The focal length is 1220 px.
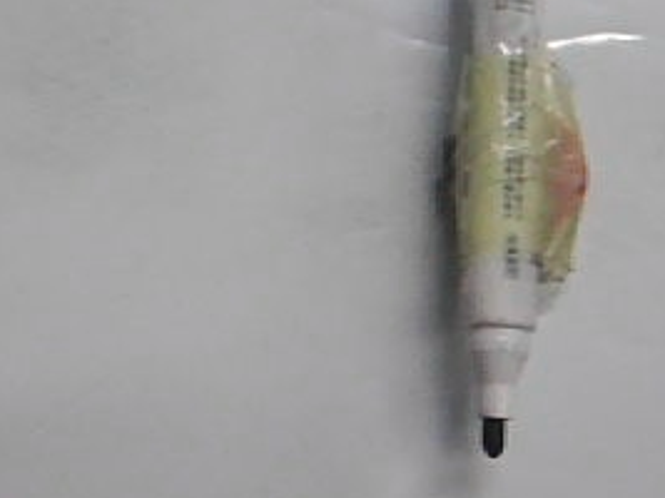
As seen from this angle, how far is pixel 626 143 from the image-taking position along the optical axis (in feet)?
0.90

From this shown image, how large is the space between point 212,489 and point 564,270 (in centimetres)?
8.7

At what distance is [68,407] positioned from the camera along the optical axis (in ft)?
0.85

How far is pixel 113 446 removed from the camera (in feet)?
0.84

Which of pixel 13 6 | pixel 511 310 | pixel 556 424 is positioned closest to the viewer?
pixel 511 310

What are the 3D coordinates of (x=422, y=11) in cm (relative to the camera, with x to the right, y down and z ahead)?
(2.0, -5.4, 28.0)

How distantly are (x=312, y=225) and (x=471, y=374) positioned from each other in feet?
0.16

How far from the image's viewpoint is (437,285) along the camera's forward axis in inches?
10.45

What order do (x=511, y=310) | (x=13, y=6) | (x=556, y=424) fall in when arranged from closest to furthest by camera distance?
(x=511, y=310), (x=556, y=424), (x=13, y=6)

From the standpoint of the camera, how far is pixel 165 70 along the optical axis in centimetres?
27.6

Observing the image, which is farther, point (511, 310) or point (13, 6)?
point (13, 6)

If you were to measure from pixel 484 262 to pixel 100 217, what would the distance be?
0.280ft

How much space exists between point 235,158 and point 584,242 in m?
0.08

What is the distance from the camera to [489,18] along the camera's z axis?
255 mm

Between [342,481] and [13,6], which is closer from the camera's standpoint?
[342,481]

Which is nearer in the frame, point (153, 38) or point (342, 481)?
point (342, 481)

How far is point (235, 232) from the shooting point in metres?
0.27

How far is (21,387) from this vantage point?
26.0 cm

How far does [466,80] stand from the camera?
25.5 centimetres

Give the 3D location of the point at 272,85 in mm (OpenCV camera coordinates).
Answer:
(-13, -36, 276)

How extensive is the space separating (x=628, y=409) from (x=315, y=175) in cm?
8.5

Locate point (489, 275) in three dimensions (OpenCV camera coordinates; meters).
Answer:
(0.031, 0.005, 0.240)
